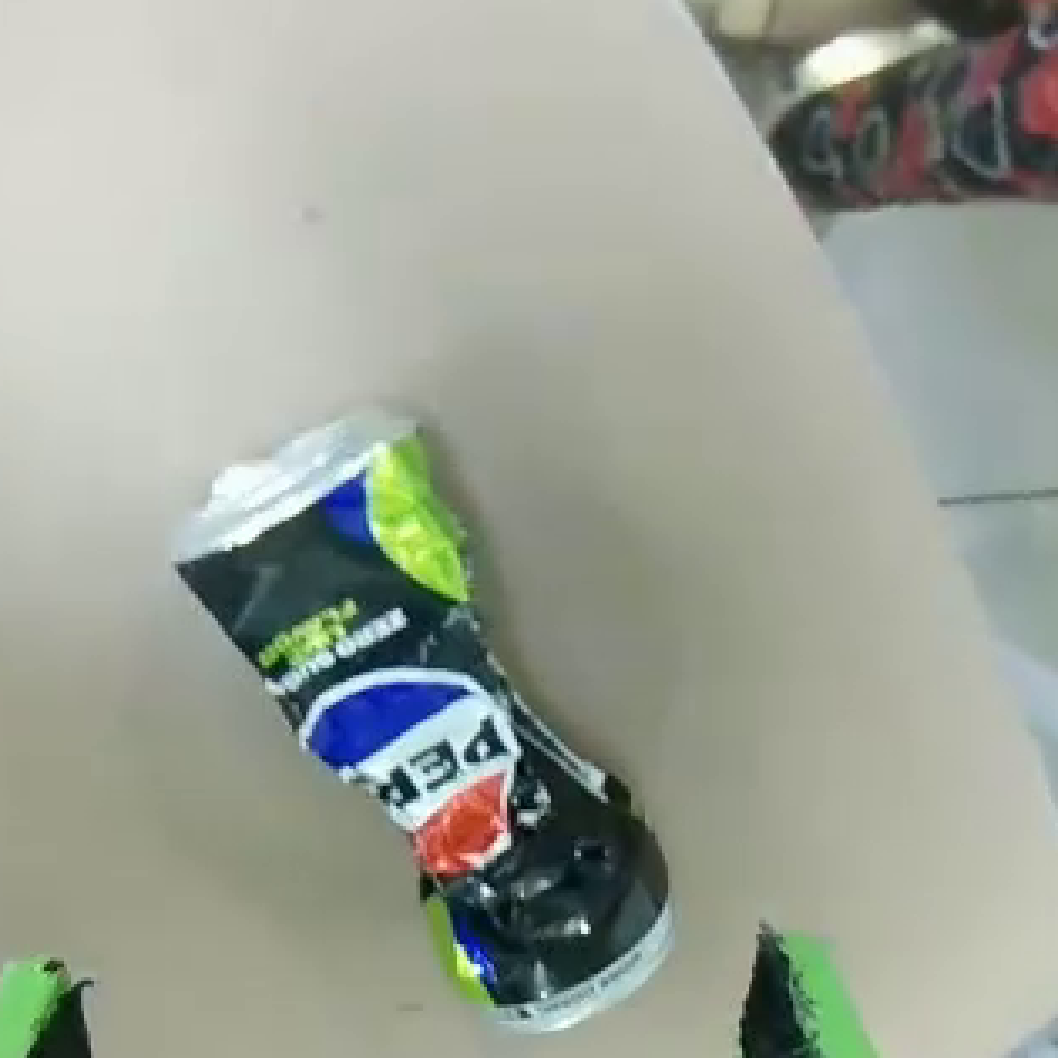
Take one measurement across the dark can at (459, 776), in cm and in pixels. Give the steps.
Actual size ≈ 12.9 cm
Edges: (274, 459), (596, 1010)
Size in the image = sqrt((596 - 274)^2 + (1010 - 459)^2) = 638 px
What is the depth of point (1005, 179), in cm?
59.5
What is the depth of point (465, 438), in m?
0.264
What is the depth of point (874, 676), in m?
0.288
